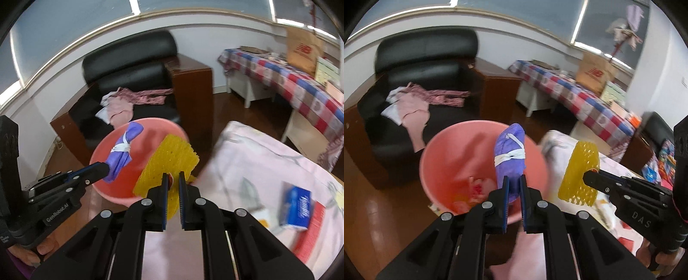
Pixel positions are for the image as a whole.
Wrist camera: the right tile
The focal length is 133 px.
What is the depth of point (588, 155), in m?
0.15
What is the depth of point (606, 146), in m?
0.80
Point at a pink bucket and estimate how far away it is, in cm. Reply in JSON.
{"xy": [434, 155], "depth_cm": 21.9}
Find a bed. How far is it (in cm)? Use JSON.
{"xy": [561, 140], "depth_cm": 36.3}
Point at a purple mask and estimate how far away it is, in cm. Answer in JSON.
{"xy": [509, 155], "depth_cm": 14.7}
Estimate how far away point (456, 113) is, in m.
0.55
